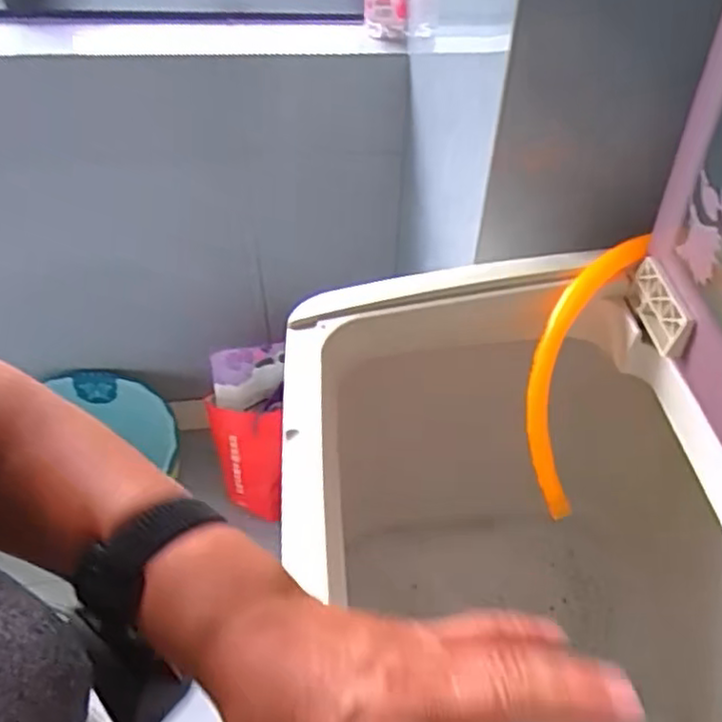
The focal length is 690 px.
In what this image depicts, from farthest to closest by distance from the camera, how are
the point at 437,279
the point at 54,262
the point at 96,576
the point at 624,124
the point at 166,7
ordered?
the point at 54,262 → the point at 166,7 → the point at 624,124 → the point at 437,279 → the point at 96,576

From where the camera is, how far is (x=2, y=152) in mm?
1087

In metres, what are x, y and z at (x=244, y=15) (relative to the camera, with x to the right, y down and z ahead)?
(-0.177, -0.534, 1.089)

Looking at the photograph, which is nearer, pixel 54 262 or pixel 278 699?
pixel 278 699

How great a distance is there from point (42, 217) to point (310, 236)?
16.65 inches

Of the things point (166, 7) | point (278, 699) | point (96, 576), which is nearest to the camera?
point (278, 699)

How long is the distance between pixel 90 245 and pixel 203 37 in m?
0.38

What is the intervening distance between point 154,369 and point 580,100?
0.88 metres

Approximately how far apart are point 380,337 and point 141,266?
2.150ft

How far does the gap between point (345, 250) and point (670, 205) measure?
633 mm

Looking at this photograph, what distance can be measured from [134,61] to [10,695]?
0.94m

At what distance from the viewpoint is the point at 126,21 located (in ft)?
3.60

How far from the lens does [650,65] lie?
706 millimetres

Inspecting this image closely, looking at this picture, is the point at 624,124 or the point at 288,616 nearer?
the point at 288,616

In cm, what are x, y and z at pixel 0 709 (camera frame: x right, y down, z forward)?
(-12.3, 12.0, 24.6)

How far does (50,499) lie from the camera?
1.066 feet

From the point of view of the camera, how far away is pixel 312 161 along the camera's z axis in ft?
3.64

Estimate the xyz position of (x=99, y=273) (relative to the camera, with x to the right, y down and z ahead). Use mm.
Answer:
(-437, -147, 1201)

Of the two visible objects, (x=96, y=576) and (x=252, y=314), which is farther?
(x=252, y=314)

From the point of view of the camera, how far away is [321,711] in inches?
10.40

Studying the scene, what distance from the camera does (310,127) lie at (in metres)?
1.07

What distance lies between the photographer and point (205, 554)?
1.016 feet

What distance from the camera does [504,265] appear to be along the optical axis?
70.5cm
